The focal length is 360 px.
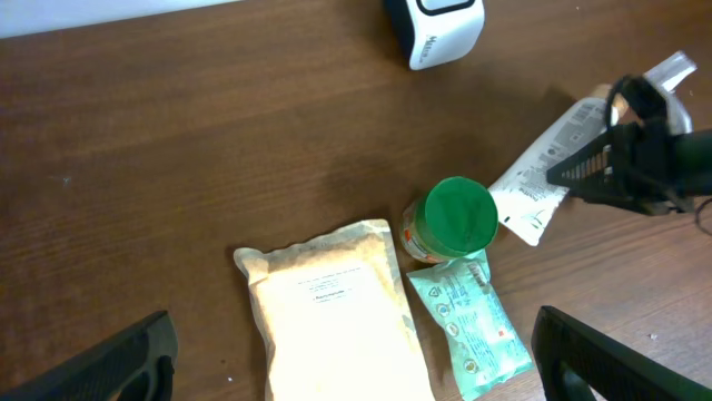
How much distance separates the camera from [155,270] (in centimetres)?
33.0

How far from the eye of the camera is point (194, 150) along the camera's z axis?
0.37 meters

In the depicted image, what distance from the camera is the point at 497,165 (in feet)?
1.36

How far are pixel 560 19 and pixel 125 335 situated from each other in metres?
0.60

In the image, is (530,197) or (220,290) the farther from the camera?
(530,197)

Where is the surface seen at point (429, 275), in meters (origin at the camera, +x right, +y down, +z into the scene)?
(0.070, 0.071, 0.345)

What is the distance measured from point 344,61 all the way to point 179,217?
0.814ft

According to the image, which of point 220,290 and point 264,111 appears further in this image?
point 264,111

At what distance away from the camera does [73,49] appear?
1.229 feet

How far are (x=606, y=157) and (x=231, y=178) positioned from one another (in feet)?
1.20

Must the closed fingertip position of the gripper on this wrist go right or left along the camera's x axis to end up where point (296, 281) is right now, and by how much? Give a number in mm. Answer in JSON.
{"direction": "left", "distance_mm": 53}

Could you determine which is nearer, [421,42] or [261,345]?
[261,345]

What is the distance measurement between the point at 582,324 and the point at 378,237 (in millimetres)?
276

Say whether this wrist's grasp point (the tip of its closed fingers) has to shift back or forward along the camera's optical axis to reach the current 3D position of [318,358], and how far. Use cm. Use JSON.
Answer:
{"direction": "forward", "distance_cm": 21.8}

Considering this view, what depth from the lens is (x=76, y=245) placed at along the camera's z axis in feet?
1.07

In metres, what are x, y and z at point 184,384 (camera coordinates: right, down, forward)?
(-0.149, 0.158, 0.309)

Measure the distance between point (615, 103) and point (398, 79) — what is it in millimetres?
236

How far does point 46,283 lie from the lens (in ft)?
1.03

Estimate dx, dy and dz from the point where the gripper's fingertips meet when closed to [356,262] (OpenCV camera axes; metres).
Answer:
(0.001, 0.023, 0.243)

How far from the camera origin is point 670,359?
38.4 centimetres

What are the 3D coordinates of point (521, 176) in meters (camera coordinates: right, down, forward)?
(0.176, -0.026, 0.386)

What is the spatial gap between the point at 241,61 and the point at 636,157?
399 mm

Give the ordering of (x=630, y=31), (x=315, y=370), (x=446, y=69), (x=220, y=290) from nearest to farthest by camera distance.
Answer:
(x=315, y=370) → (x=220, y=290) → (x=446, y=69) → (x=630, y=31)

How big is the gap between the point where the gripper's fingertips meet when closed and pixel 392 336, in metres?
0.26

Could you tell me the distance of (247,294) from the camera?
0.34 meters

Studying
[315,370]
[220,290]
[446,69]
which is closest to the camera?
[315,370]

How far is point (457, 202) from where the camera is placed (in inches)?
11.94
